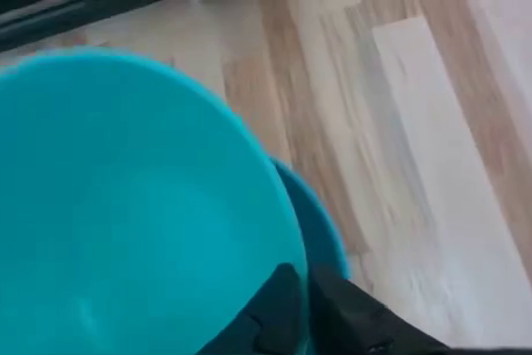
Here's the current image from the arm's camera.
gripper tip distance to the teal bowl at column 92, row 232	0.096 m
